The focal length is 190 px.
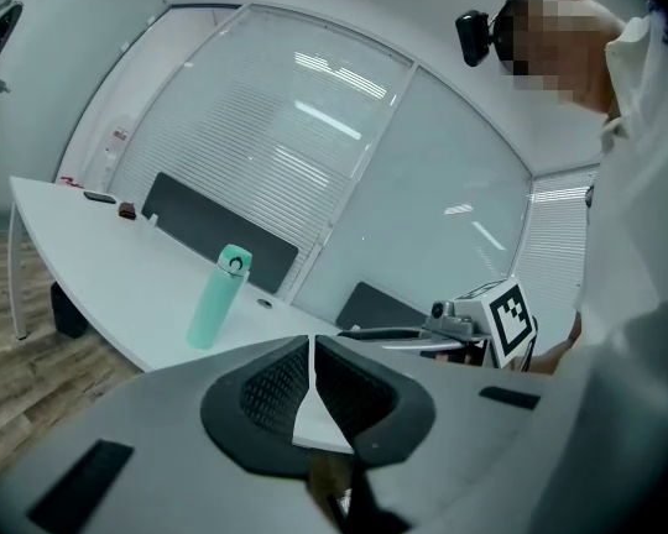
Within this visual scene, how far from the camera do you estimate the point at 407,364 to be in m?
0.078

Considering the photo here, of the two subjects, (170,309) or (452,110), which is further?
(452,110)

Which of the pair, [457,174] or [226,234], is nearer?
[226,234]

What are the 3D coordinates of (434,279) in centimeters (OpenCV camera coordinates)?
(55.1, 7.8, 97.8)

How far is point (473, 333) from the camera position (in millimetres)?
156

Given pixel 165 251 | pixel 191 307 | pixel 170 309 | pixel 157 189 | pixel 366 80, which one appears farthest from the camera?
pixel 366 80

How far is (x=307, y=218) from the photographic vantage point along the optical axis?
0.810 m

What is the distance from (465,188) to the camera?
934mm

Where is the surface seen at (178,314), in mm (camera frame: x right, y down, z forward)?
(-367, 125, 358)

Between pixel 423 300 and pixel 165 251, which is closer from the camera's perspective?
pixel 165 251

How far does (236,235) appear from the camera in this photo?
0.733 meters

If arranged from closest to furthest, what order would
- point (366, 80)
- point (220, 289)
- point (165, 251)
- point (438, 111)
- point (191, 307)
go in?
1. point (220, 289)
2. point (191, 307)
3. point (165, 251)
4. point (366, 80)
5. point (438, 111)

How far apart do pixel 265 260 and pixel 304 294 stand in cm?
24.4

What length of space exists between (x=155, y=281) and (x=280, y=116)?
34.51 inches

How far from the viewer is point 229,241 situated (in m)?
0.732

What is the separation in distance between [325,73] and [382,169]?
2.091 ft

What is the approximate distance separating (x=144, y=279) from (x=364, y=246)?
842 millimetres

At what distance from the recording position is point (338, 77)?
0.715m

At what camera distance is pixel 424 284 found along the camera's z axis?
3.186 ft

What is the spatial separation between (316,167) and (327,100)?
0.387 meters

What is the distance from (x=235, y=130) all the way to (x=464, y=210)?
4.271ft

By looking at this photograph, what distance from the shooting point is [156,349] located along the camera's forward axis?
0.243m

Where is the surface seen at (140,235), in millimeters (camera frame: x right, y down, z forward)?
(-756, -105, 503)
